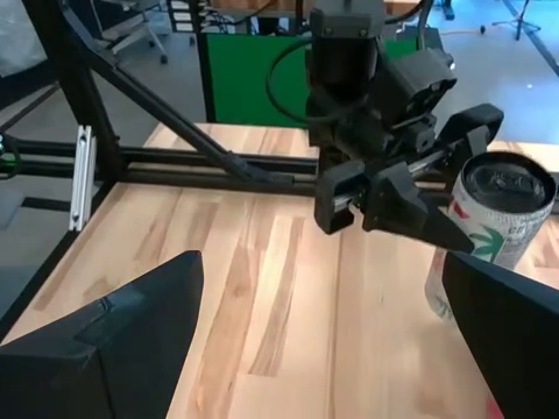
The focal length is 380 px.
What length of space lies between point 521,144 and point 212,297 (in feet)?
1.973

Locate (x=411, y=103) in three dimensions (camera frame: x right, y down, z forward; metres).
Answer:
(0.096, -0.077, 0.269)

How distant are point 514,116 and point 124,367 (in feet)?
8.834

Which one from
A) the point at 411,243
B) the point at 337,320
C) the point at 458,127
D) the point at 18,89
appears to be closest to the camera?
the point at 458,127

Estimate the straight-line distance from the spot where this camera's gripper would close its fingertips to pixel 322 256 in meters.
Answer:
0.405

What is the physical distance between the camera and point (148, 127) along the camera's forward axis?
2.277m

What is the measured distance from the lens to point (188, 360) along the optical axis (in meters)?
0.416

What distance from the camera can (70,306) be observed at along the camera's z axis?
0.473 metres

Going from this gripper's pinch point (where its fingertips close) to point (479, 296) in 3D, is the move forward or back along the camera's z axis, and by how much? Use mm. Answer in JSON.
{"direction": "back", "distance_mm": 21}

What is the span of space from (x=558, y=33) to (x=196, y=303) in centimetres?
422.3

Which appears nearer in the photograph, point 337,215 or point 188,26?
point 337,215

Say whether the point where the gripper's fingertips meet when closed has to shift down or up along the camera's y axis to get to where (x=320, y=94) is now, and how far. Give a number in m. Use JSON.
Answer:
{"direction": "up", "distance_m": 0.121}

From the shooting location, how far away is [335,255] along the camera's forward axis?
0.509 m

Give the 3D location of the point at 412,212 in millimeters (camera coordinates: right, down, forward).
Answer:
(95, 2, 264)

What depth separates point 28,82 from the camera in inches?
100.59

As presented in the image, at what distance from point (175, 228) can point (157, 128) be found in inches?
10.97

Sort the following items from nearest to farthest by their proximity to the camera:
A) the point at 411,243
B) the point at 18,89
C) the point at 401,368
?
the point at 401,368, the point at 411,243, the point at 18,89

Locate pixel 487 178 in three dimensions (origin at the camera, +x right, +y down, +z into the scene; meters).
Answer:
(0.137, -0.020, 0.241)

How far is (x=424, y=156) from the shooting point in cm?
30.2

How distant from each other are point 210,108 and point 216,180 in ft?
3.807

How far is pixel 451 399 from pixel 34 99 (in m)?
2.977

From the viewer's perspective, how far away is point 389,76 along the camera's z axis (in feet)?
0.880

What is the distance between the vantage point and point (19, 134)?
2275mm

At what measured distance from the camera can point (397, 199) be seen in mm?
266

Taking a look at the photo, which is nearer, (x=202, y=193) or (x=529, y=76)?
(x=202, y=193)

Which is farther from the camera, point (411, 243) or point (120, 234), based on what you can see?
point (120, 234)

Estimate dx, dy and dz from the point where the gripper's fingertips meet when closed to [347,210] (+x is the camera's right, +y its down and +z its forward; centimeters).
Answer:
(3.7, -1.7, 18.2)
